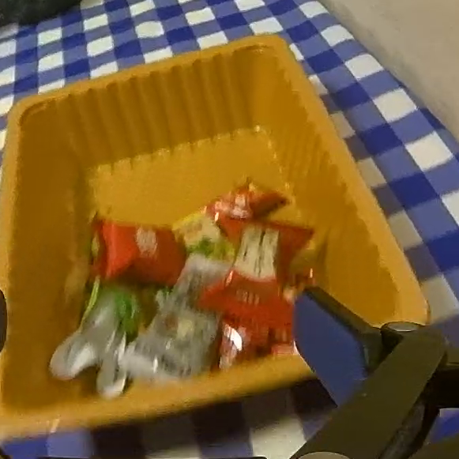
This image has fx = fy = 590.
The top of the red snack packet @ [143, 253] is 5 cm above the table.
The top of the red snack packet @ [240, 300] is 4 cm above the table.
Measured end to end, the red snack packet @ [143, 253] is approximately 6 cm.
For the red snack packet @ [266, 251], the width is 3 cm.
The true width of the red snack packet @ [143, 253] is 3 cm.
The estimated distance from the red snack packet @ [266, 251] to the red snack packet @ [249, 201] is 7 cm.
